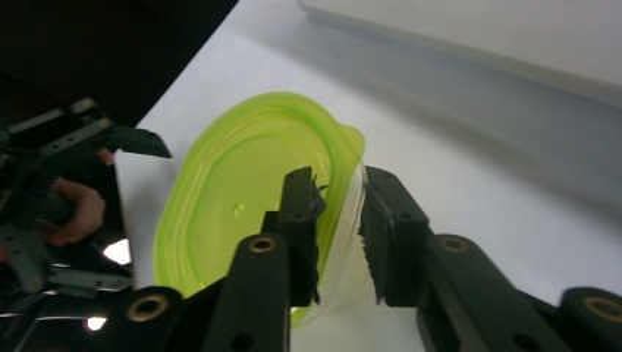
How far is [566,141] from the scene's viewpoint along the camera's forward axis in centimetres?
12.6

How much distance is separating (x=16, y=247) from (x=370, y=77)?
0.240 m

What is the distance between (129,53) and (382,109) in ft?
3.540

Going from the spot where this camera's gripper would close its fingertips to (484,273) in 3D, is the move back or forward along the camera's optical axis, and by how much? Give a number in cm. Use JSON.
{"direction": "back", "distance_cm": 4.9}

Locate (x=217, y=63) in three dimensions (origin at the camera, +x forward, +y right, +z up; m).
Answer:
(0.335, -0.097, 0.118)

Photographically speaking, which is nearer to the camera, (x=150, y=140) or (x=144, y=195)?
(x=150, y=140)

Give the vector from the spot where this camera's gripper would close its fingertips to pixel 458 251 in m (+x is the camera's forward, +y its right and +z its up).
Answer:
(-0.042, 0.024, -0.010)

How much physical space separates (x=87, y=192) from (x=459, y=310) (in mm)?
312

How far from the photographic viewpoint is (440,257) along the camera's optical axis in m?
0.068

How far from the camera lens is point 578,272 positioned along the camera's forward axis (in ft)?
0.358

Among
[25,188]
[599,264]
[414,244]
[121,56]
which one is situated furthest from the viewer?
[121,56]

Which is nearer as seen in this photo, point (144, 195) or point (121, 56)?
point (144, 195)

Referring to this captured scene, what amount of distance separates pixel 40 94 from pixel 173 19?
44.9 centimetres

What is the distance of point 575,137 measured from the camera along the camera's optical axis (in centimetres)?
12.5

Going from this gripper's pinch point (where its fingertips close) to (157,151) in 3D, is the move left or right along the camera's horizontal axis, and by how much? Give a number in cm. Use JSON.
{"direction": "left", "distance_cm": 12.1}

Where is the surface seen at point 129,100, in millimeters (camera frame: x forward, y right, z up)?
(1056, -601, 250)

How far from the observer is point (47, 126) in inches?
8.73

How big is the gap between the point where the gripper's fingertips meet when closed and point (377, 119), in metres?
0.088

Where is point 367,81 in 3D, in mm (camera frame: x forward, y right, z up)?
(201, 36, 59)

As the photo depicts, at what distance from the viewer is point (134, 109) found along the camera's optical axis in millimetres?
1075

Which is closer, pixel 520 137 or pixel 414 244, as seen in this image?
pixel 414 244

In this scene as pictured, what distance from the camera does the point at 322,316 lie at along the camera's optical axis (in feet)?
0.518

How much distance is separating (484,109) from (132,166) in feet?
1.140

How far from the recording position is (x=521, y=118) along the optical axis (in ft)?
0.457

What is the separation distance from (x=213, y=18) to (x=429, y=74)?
1.106 metres

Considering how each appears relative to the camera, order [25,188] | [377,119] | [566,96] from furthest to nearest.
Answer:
1. [25,188]
2. [377,119]
3. [566,96]

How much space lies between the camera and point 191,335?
6.2 centimetres
